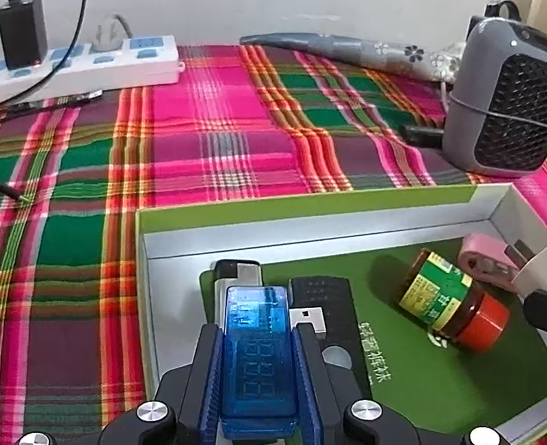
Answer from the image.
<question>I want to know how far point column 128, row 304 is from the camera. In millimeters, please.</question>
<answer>Maybe 172 millimeters.</answer>
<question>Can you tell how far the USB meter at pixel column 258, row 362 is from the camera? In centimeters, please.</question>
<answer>About 11.0 centimeters from the camera.</answer>
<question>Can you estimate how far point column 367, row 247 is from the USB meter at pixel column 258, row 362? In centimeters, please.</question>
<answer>The distance is about 12.4 centimeters.</answer>
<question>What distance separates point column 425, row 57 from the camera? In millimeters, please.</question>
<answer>Around 404 millimeters.</answer>
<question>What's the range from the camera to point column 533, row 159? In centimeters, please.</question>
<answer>About 28.0 centimeters from the camera.</answer>
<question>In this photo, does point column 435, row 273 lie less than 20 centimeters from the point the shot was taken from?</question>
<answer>yep</answer>
